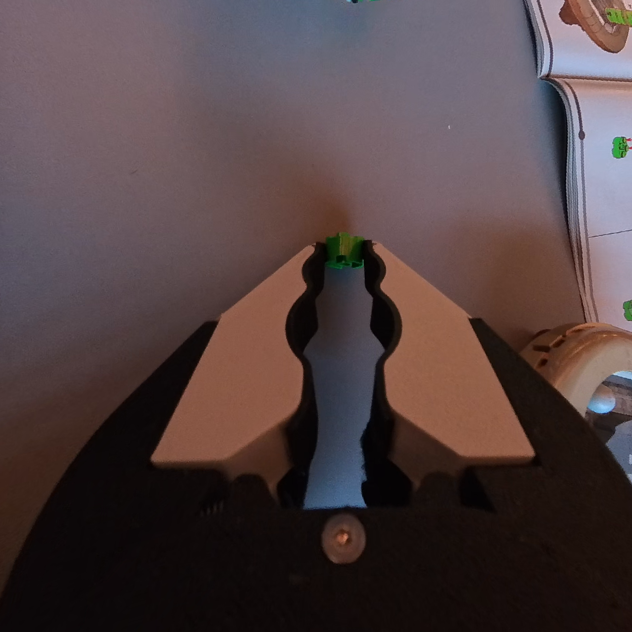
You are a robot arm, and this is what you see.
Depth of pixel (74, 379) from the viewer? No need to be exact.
13 cm
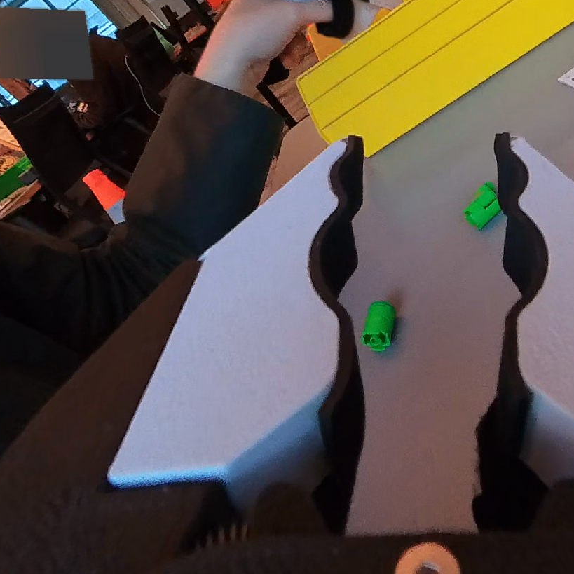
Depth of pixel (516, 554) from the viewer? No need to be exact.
5 cm
